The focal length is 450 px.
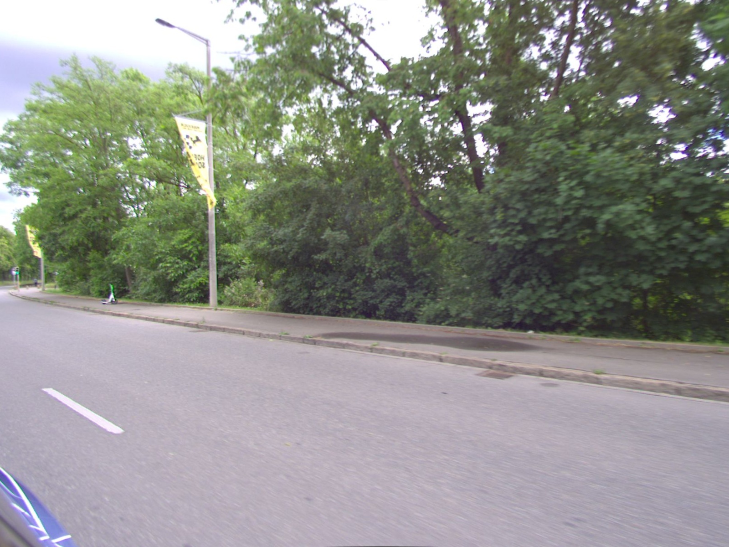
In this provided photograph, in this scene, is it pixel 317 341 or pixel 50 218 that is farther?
pixel 50 218

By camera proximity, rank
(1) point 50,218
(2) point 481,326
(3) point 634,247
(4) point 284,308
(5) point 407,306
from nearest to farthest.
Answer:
(3) point 634,247
(2) point 481,326
(5) point 407,306
(4) point 284,308
(1) point 50,218

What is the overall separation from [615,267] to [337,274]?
8166 mm

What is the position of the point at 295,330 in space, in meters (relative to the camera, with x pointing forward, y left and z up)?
(11.73, 1.75, -1.41)

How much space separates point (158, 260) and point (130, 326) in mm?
9255

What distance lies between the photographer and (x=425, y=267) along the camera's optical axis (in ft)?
43.1

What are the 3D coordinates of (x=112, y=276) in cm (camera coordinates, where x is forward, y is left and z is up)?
(3053, 1643, -17)

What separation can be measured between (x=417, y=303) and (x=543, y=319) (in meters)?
3.75

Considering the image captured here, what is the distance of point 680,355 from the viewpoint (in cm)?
677

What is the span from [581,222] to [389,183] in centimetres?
740

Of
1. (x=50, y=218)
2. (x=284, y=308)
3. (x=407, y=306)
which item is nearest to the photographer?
(x=407, y=306)

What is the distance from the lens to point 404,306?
13187 mm

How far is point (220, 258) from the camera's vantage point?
2238 cm

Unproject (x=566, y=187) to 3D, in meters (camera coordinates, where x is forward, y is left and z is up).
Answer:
(8.22, -3.72, 1.54)

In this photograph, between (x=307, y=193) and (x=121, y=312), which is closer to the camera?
(x=307, y=193)

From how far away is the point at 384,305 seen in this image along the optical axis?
532 inches

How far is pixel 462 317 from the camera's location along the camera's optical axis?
11197mm

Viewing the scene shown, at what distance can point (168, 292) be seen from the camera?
24250 millimetres

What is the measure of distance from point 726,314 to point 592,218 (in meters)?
3.63

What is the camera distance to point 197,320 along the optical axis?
15.4 m

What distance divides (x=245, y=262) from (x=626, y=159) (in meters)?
15.4

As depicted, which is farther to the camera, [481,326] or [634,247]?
[481,326]

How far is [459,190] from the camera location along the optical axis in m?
11.8
